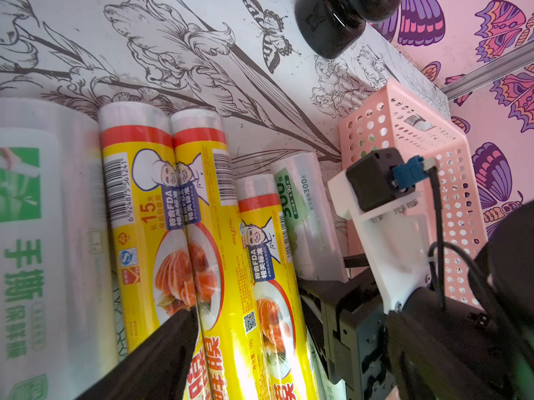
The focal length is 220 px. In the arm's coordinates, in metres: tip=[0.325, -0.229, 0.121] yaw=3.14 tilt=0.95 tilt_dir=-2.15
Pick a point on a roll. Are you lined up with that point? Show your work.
Roll: pixel (48, 338)
Where the gripper would land if lowered straight down: (229, 302)
Offset right in the image ≈ -0.083 m
Offset up in the image ≈ -0.007 m
Image right, in the arm's axes = (cos(yaw), sin(yaw)) = (cos(3.14), sin(3.14)) = (-1.000, 0.002)
Image up, in the arm's axes = (-sin(yaw), cos(yaw)) = (-0.002, -1.000)
Move = offset right × image right + offset up × image up = -0.083 × (-1.000, 0.002) + (-0.007) × (-0.002, -1.000) = (0.083, 0.007) m
Target = tip + move = (0.325, -0.229) + (0.083, 0.007) = (0.408, -0.222) m
Length of the move = √(0.083² + 0.007²) = 0.083 m
Lined up (within 0.02 m)? 0.083 ≥ 0.02, so no
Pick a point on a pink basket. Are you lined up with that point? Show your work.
Pink basket: pixel (380, 125)
Where the gripper would land if lowered straight down: (229, 302)
Offset right in the image ≈ 0.150 m
Offset up in the image ≈ 0.163 m
Image right, in the arm's axes = (cos(yaw), sin(yaw)) = (cos(3.14), sin(3.14)) = (-1.000, 0.002)
Image up, in the arm's axes = (-sin(yaw), cos(yaw)) = (-0.002, -1.000)
Move = offset right × image right + offset up × image up = 0.150 × (-1.000, 0.002) + 0.163 × (-0.002, -1.000) = (-0.150, -0.163) m
Target = tip + move = (0.325, -0.229) + (-0.150, -0.163) = (0.175, -0.392) m
Length of the move = √((-0.150)² + (-0.163)²) = 0.222 m
Lined up (within 0.02 m)? 0.222 ≥ 0.02, so no
